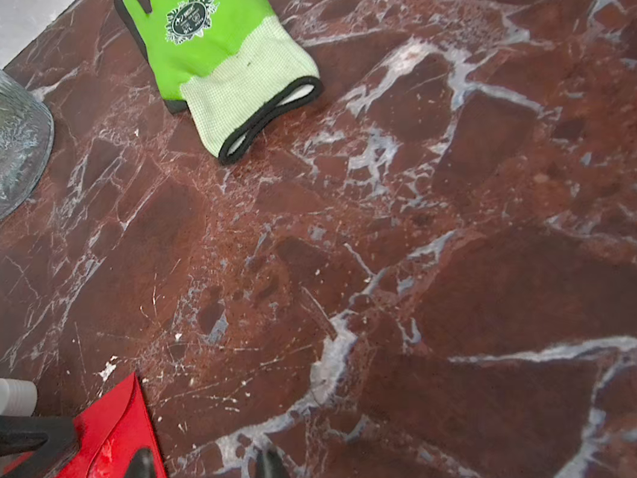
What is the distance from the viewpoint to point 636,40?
215 millimetres

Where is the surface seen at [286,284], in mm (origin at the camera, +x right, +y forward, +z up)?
(-18, 214, -22)

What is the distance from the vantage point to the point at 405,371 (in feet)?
0.615

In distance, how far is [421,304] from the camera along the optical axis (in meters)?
0.196

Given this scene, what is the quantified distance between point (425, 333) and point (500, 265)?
3.9cm

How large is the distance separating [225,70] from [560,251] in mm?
203

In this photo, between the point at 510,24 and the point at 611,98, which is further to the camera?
the point at 510,24

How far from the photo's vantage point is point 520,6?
0.777 ft

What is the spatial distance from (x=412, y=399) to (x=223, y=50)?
0.229 m

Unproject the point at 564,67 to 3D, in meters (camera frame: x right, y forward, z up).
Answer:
(0.104, 0.219, 0.072)

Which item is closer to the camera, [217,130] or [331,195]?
[331,195]

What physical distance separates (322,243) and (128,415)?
5.42 inches

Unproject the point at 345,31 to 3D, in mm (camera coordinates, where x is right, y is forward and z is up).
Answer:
(14, 264, 120)

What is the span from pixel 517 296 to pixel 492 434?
0.165ft

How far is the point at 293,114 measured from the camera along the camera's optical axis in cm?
25.2

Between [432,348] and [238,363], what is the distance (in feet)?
0.289

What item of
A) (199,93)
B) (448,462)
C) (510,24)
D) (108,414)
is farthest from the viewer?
(199,93)

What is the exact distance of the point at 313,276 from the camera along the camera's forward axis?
212 mm

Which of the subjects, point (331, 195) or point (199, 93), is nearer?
point (331, 195)

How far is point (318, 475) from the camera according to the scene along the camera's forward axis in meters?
0.179

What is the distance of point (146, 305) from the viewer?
231mm

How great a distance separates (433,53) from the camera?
24.1 cm

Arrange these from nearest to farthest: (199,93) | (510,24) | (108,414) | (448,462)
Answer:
(448,462) → (108,414) → (510,24) → (199,93)
